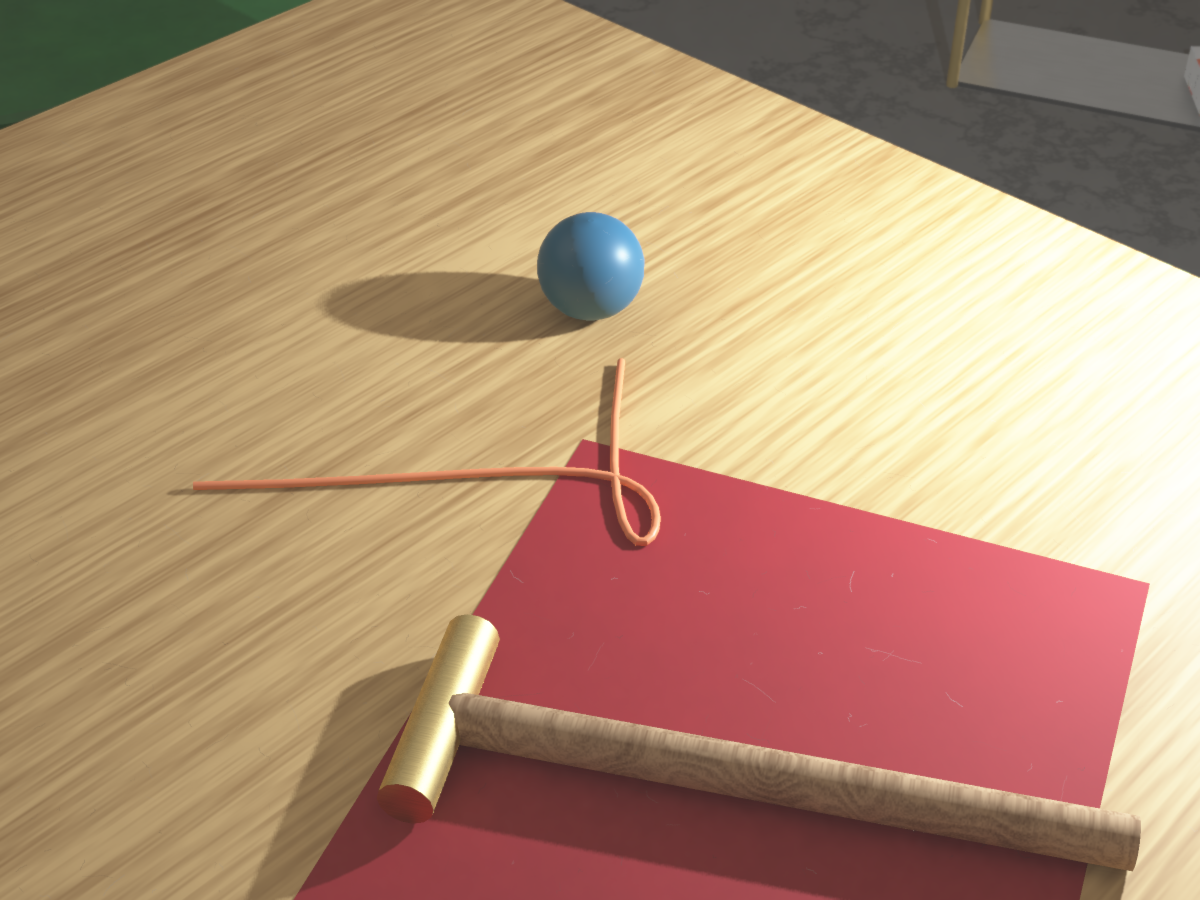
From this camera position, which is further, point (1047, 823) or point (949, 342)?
point (949, 342)

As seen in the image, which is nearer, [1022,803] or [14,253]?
[1022,803]

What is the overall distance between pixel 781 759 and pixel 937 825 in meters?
0.07

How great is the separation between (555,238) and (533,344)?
0.07 m

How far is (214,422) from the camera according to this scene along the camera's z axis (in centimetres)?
104.3

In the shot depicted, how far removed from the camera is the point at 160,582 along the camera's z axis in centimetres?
94.1

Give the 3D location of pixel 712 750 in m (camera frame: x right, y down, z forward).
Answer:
(0.051, 0.137, 0.822)

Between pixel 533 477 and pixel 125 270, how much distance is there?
0.34m

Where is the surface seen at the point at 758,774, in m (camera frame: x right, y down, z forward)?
(0.072, 0.147, 0.815)

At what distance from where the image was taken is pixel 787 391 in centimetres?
107.0

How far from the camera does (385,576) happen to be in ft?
3.10

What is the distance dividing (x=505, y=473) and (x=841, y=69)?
1826 mm

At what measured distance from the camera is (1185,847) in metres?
0.81

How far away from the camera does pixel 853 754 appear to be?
85.4 centimetres

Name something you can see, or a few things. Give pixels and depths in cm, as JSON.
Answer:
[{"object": "ball", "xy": [590, 266], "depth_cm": 107.7}]

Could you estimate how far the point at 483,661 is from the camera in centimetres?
87.2

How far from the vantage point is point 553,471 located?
39.58 inches

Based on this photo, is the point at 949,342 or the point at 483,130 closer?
the point at 949,342
